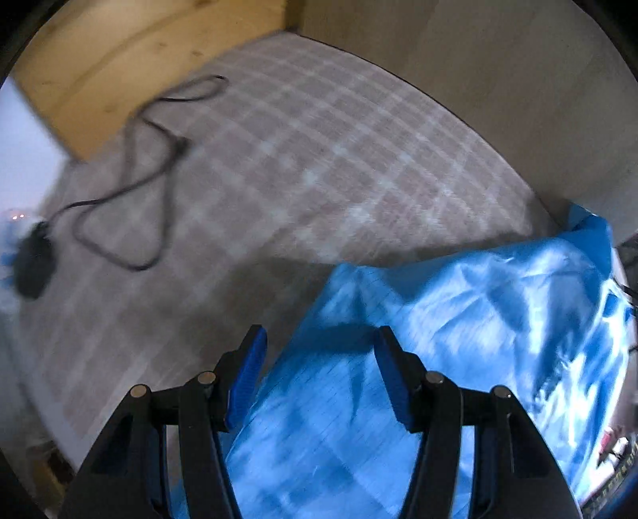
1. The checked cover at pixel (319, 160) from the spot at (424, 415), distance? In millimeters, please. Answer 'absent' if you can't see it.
about 184 mm
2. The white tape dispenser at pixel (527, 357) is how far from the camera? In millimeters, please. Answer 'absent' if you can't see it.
absent
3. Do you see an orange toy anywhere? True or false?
false
